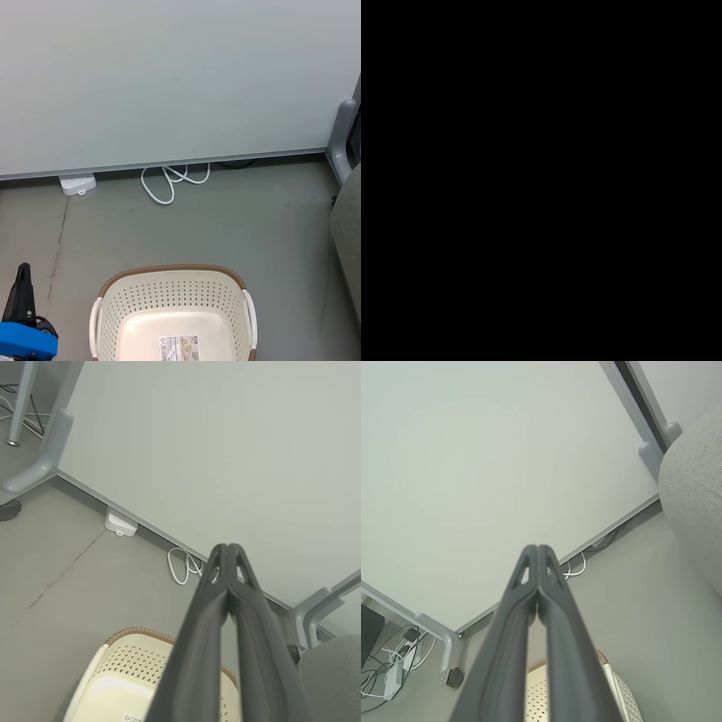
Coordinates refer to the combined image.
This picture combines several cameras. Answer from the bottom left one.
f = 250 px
Prompt: So how far away from us is the basket @ x=124, y=671 in this picture? Give it in centimeters.
Response: Approximately 53.3 cm.

Prompt: Is the point at x=323, y=434 in excess of 20 cm from the lens? True or false?
Response: True.

Prompt: hey which is further back, the point at x=172, y=436 or the point at x=40, y=672
Response: The point at x=172, y=436.

Prompt: Depth estimate for the point at x=90, y=461, please. Give it in centimeters.
Response: Approximately 72.0 cm.

Prompt: I want the depth gap: how far behind the point at x=324, y=460 is the point at x=103, y=517? Give it in centimeters.
Response: Approximately 26.9 cm.

Prompt: Find the distance between the point at x=202, y=405 and the camera. Give it in centimeters.
Response: Approximately 56.8 cm.

Prompt: Distance, the point at x=202, y=405 to the basket @ x=124, y=671? Give it in centimeters.
Response: Approximately 61.0 cm.

